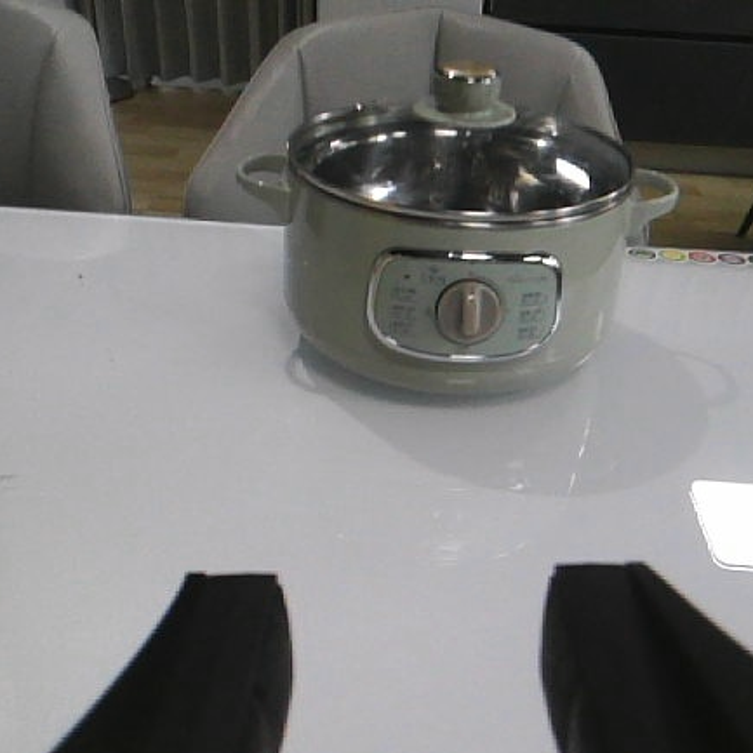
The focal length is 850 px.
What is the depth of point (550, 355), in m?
0.558
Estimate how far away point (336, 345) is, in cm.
56.9
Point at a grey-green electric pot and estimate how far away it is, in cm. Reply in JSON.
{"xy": [461, 225], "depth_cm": 49.4}
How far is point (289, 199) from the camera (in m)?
0.566
